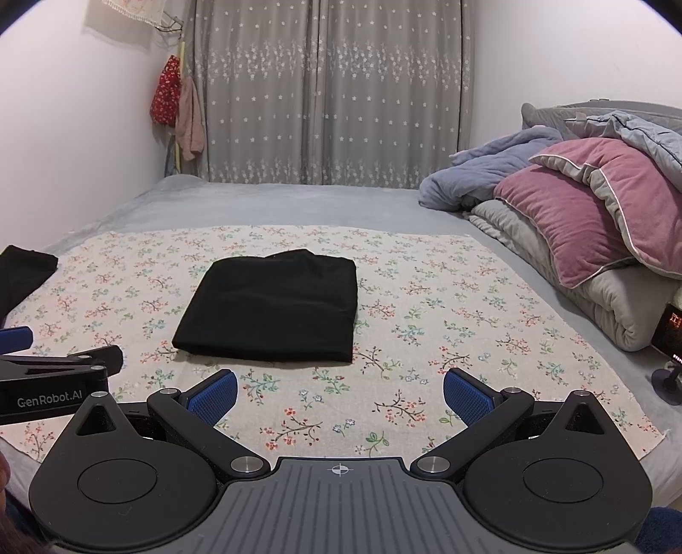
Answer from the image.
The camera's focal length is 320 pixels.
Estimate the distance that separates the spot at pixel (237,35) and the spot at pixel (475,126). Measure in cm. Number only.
204.7
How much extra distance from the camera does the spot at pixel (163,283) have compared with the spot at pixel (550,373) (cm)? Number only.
20.7
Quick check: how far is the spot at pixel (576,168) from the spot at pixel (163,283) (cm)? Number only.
84.0
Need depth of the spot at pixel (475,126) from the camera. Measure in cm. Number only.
207.6
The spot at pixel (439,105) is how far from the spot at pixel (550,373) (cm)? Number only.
238.4
